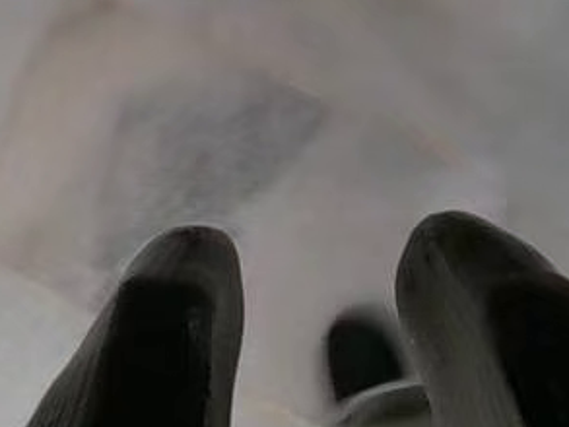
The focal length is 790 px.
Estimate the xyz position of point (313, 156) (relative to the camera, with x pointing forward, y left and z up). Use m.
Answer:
(0.658, -0.024, 0.047)

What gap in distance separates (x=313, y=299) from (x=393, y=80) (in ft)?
0.637

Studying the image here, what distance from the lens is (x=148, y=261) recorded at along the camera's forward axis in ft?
0.273

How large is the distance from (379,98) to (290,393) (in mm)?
253

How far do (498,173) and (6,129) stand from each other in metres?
0.413

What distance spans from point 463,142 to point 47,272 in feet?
1.184

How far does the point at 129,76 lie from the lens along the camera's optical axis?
0.665 metres

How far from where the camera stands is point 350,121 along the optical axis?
65.9 cm

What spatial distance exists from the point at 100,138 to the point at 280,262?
0.184 meters

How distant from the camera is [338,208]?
0.654 metres

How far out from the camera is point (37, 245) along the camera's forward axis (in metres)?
0.655

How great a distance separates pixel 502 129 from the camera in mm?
659

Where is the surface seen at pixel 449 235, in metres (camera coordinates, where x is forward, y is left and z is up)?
(0.096, -0.020, -0.003)

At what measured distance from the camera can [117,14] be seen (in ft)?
2.202

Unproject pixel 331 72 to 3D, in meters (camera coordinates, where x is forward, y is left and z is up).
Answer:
(0.663, -0.039, 0.118)

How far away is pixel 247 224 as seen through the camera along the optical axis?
654 millimetres

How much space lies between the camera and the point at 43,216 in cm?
65.7

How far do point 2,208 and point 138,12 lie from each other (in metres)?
0.202
